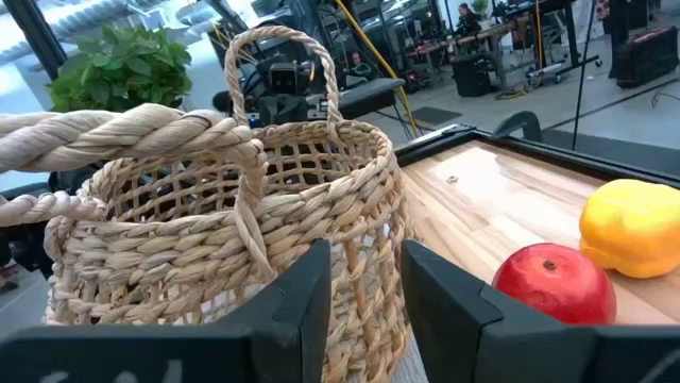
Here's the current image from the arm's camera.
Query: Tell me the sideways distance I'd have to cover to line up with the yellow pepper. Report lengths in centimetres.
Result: Seen from the wrist camera, the yellow pepper is offset from the fingertips by 22.4 cm to the right.
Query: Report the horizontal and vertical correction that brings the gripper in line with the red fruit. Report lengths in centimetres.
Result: In its own frame, the gripper should go toward the red fruit by 13.6 cm to the right and 8.0 cm down.
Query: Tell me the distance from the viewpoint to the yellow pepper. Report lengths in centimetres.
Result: The yellow pepper has a depth from the camera of 27.3 cm.
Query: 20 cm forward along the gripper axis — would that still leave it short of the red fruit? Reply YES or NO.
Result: NO
